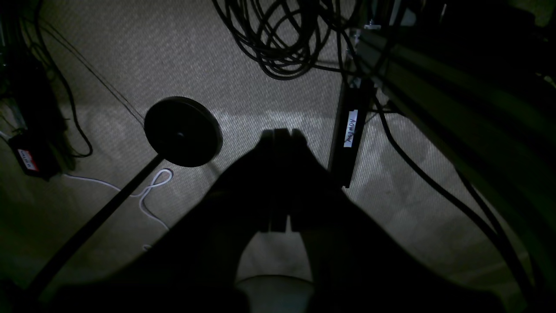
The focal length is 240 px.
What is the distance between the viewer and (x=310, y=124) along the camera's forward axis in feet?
3.046

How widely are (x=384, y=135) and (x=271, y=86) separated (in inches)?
19.25

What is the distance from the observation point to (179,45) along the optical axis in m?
0.808

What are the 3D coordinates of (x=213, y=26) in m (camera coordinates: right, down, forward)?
(-0.229, -0.435, 0.772)

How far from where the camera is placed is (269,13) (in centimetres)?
75.0

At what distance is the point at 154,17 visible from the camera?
0.767m

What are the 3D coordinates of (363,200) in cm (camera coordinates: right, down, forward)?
(38.0, 19.6, 111.3)

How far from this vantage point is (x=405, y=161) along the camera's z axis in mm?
1001

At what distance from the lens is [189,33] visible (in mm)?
787

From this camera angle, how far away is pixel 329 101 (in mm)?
877

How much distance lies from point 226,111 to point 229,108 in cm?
1.6

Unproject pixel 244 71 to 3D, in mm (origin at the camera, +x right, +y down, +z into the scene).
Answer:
(-135, -312, 842)

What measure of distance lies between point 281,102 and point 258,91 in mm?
95

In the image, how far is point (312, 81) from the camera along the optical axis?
0.846m

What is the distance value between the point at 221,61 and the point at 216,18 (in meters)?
0.131

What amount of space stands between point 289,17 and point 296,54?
110mm

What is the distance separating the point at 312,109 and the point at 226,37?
0.389 m

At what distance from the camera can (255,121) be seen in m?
0.938
